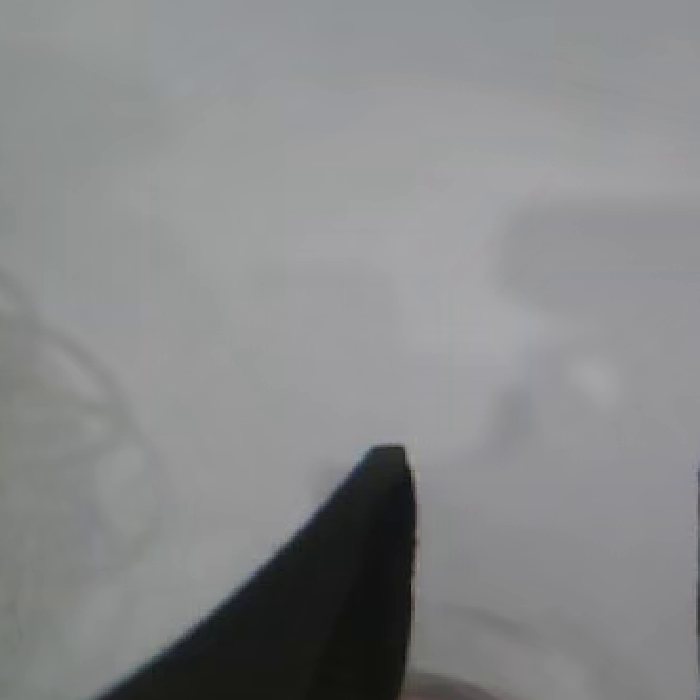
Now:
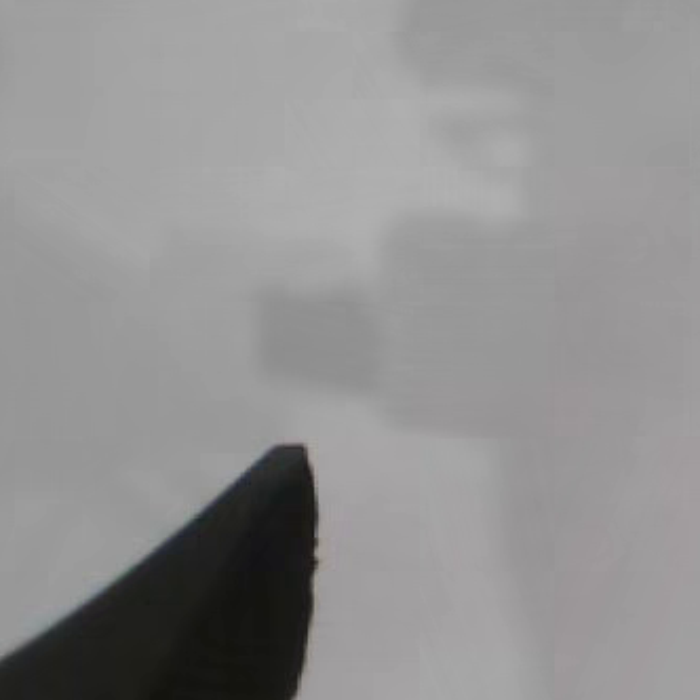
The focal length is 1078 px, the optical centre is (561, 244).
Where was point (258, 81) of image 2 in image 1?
out of view
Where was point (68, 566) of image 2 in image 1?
out of view
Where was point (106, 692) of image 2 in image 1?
on the gripper
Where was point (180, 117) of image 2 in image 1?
out of view
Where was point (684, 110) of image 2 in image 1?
out of view
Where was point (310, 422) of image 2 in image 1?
out of view
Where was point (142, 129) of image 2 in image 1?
out of view
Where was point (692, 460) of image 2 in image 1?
out of view
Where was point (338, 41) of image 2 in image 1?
out of view
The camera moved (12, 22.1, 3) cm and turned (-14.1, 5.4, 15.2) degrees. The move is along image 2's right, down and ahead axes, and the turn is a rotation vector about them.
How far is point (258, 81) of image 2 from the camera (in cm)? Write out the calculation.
In image 1: out of view, so can't triangulate
Estimated depth ≈ 25.9 cm
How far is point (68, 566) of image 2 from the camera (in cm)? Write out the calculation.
In image 1: out of view, so can't triangulate
Estimated depth ≈ 27.6 cm
